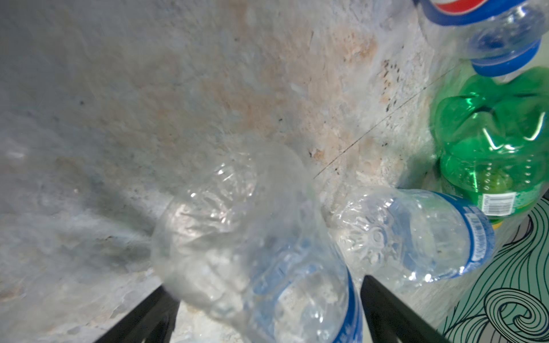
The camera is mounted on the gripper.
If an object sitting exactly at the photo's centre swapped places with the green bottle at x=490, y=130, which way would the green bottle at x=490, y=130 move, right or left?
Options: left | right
left

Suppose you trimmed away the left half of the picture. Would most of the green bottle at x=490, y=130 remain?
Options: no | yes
yes

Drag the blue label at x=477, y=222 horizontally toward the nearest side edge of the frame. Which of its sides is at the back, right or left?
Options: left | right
left

